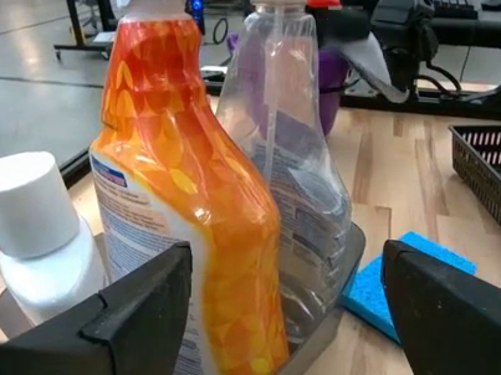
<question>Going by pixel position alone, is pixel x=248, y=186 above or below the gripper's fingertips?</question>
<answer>In the picture, pixel x=248, y=186 is above the gripper's fingertips.</answer>
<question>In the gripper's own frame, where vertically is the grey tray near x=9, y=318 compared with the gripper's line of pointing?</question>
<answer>To bring the jaws onto the grey tray vertically in the wrist view, the gripper should travel 0.095m down.</answer>
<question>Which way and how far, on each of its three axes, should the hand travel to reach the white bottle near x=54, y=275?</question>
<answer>The hand-frame displacement from the fingertips to the white bottle near x=54, y=275 is 0.077m left, 0.018m down and 0.020m forward.</answer>
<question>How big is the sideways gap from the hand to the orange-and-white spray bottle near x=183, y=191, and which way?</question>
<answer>The off-center distance of the orange-and-white spray bottle near x=183, y=191 from the gripper centerline is 0.042m left.</answer>
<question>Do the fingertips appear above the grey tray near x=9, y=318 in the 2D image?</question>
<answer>Yes.</answer>
